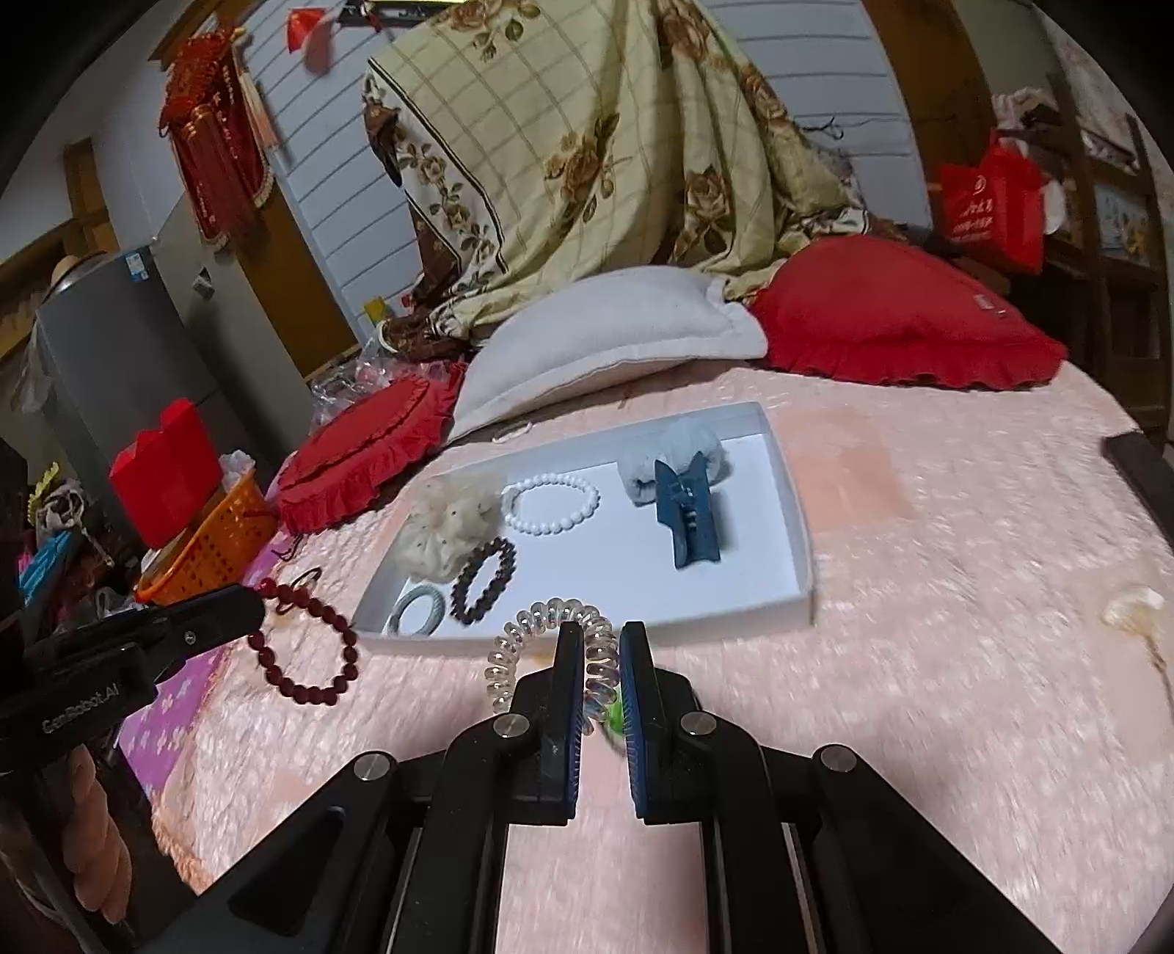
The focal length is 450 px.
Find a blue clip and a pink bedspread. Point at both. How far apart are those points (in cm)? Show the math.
Blue clip: pixel (682, 494), depth: about 27.8 cm
Pink bedspread: pixel (976, 531), depth: about 21.2 cm
Difference in the image plane: about 19.1 cm
Depth difference = 27.8 - 21.2 = 6.6 cm
Straight-line distance = sqrt(difference in the image plane^2 + depth difference^2) = sqrt(19.1^2 + 6.6^2) = 20.2 cm
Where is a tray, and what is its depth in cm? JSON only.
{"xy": [613, 561], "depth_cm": 31.8}
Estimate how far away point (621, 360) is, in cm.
45.9
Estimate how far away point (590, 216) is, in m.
0.818
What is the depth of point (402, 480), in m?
0.540
